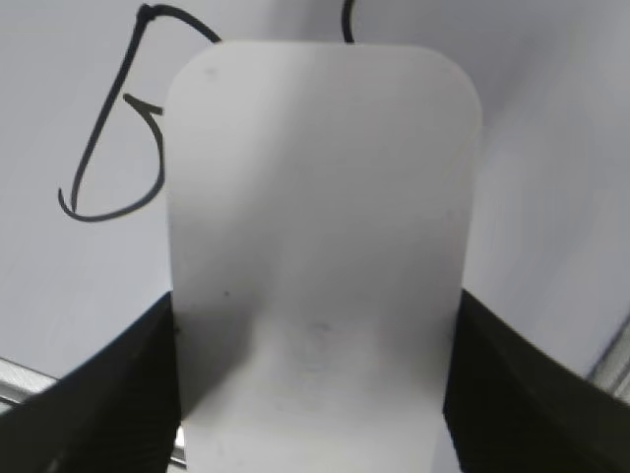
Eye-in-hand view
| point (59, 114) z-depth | 188 millimeters |
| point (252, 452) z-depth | 108 millimeters |
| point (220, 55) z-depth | 89 millimeters |
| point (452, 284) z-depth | 100 millimeters |
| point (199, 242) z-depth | 96 millimeters |
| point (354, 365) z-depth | 102 millimeters |
